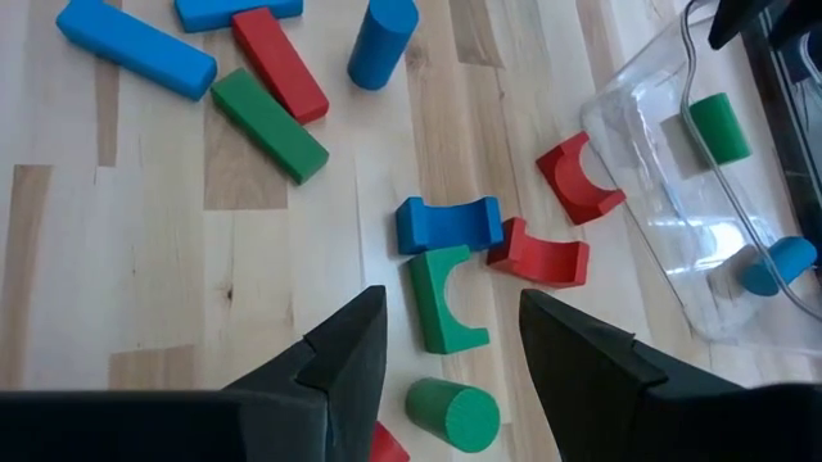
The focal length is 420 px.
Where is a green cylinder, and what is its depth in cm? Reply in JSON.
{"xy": [452, 413], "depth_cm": 19.5}
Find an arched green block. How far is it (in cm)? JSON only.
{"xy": [433, 306], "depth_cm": 24.2}
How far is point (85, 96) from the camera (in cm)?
22.8
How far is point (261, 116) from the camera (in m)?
0.244
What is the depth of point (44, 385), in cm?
19.3
